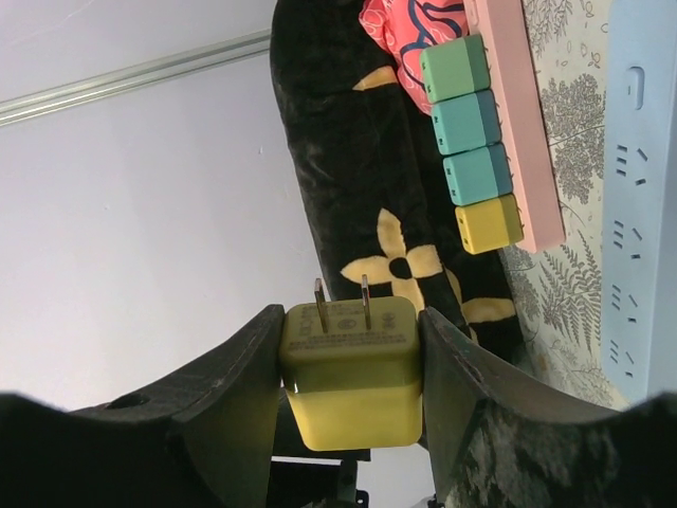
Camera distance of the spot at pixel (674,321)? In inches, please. 9.3 in
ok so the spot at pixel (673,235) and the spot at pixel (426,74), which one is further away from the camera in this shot the spot at pixel (426,74)
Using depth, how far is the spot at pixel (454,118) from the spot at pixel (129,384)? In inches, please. 28.9 in
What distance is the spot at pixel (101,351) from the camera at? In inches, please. 32.2 in
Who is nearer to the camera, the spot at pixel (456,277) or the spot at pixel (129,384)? the spot at pixel (456,277)
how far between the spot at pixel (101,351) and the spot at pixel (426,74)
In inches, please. 29.2 in
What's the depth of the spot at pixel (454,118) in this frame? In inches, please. 13.9 in
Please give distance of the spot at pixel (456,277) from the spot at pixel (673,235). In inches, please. 12.0 in
